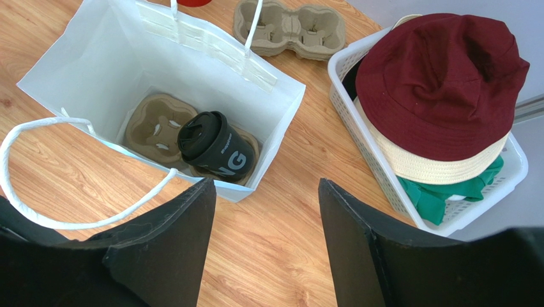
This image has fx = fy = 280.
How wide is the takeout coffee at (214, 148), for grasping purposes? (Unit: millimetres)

74 millimetres wide.

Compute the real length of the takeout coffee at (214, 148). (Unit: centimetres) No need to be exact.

Looks like 12 centimetres.

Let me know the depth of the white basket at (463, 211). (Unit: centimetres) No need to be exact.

Roughly 46 centimetres.

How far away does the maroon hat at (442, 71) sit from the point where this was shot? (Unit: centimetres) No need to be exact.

36 centimetres, roughly.

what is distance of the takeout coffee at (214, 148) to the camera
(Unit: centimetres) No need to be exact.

38 centimetres or so.

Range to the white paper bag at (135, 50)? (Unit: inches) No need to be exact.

About 13 inches from the camera.

